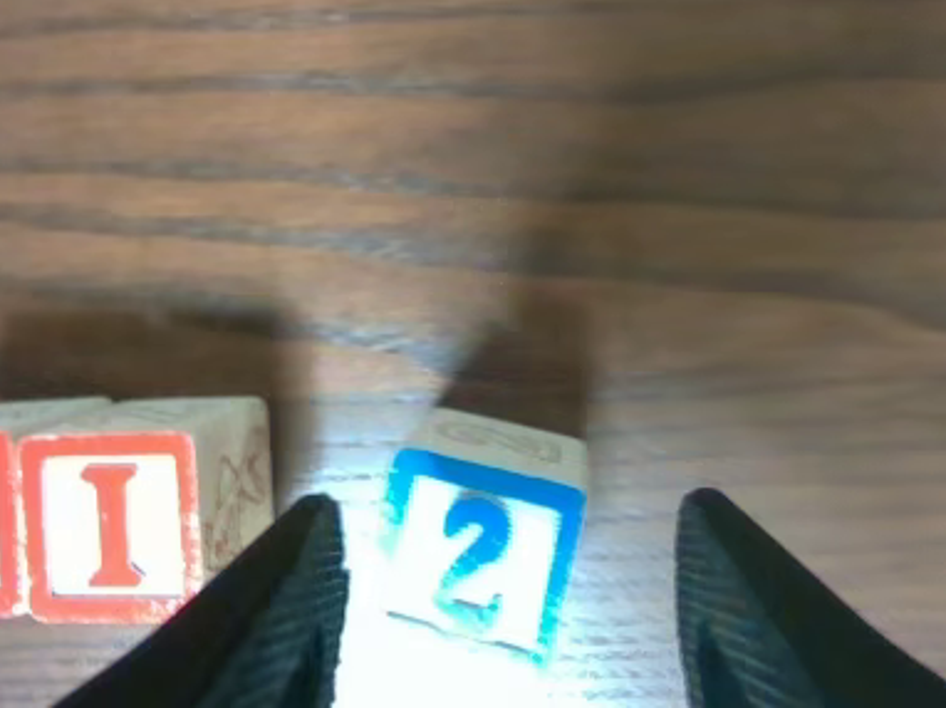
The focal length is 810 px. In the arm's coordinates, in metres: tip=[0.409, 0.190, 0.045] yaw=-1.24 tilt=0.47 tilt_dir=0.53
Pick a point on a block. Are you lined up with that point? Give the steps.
Block: pixel (147, 474)
Going straight down, the gripper lands at: (516, 498)
Offset right in the picture: about -0.058 m
Offset up in the picture: about 0.001 m
Picture right, in the arm's axes = (cos(yaw), sin(yaw)) = (cos(-1.24), sin(-1.24)) = (0.325, -0.946)
Picture up, in the arm's axes = (-sin(yaw), cos(yaw)) = (0.946, 0.325)
Move = offset right * picture right + offset up * picture up = -0.058 * (0.325, -0.946) + 0.001 * (0.946, 0.325) = (-0.018, 0.055) m
Target = tip + move = (0.409, 0.190) + (-0.018, 0.055) = (0.391, 0.245) m
Distance to move = sqrt((-0.018)^2 + 0.055^2) = 0.058 m
Lined up (within 0.02 m)? 0.058 >= 0.02, so no
